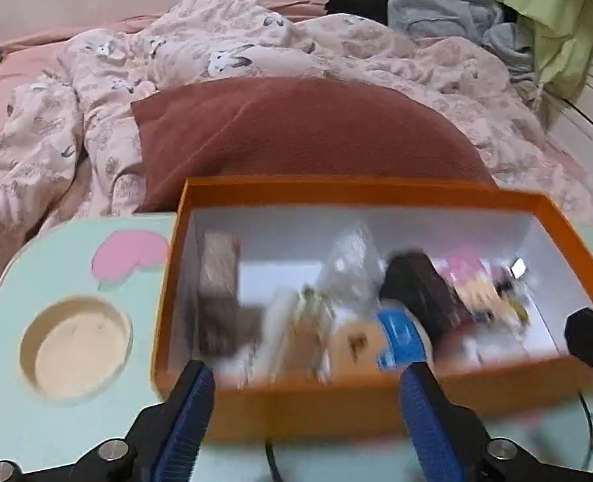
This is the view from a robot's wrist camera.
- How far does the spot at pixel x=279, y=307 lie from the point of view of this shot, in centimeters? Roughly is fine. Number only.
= 21
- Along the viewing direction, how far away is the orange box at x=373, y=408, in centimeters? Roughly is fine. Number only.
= 16
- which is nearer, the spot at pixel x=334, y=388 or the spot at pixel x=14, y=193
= spot at pixel x=334, y=388
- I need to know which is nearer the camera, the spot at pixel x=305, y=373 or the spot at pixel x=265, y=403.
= spot at pixel x=265, y=403
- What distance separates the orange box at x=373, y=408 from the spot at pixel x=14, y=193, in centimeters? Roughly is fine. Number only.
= 43
